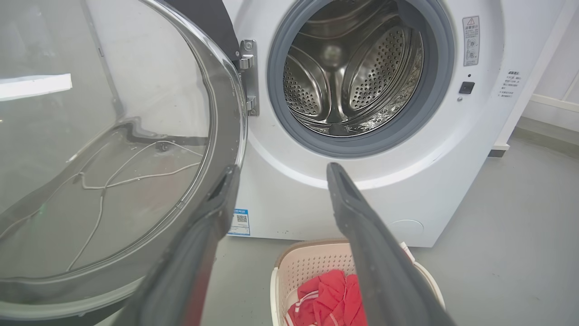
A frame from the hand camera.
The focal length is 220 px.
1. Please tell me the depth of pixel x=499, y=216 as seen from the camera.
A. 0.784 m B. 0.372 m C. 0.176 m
A
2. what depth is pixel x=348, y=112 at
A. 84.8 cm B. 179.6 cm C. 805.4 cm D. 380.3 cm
A
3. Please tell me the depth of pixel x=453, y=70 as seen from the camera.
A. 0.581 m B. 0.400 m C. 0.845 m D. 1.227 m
B
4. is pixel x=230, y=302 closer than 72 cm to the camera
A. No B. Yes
B
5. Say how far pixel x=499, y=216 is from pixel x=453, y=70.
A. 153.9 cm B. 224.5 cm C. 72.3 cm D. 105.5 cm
C
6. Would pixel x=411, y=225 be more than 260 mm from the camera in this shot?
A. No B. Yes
B
